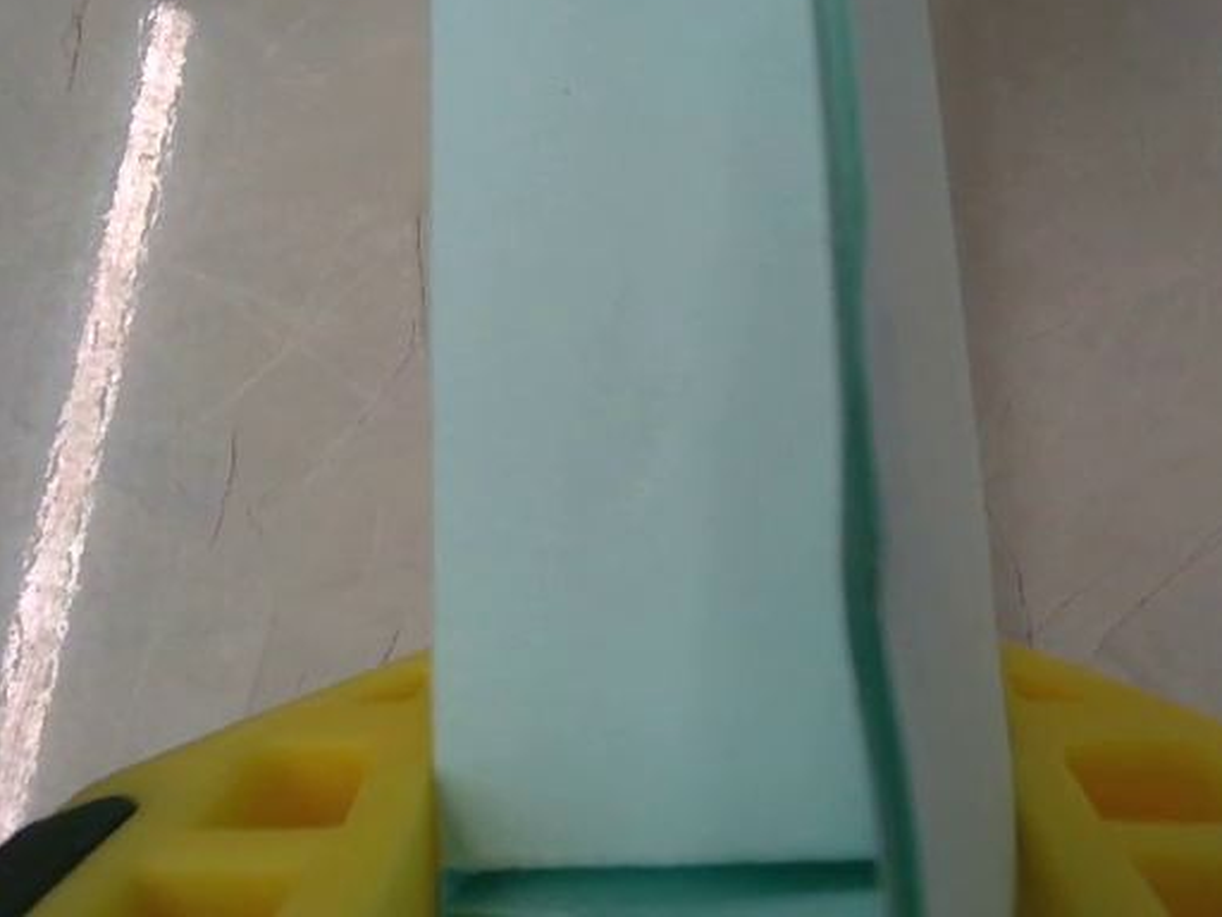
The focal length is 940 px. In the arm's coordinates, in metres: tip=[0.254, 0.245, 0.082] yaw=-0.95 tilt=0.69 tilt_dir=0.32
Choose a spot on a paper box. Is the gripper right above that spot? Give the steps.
Paper box: pixel (652, 371)
Going straight down, the gripper lands at: (724, 701)
Offset right in the image ≈ -0.012 m
Offset up in the image ≈ 0.028 m
Image right, in the arm's axes = (cos(yaw), sin(yaw)) = (cos(-0.95), sin(-0.95)) = (0.582, -0.813)
Image up, in the arm's axes = (-sin(yaw), cos(yaw)) = (0.813, 0.582)
Move = offset right * image right + offset up * image up = -0.012 * (0.582, -0.813) + 0.028 * (0.813, 0.582) = (0.016, 0.026) m
Target = tip + move = (0.254, 0.245) + (0.016, 0.026) = (0.270, 0.271) m
Length of the move = sqrt(0.016^2 + 0.026^2) = 0.031 m
Lined up (within 0.02 m)? 0.031 >= 0.02, so no
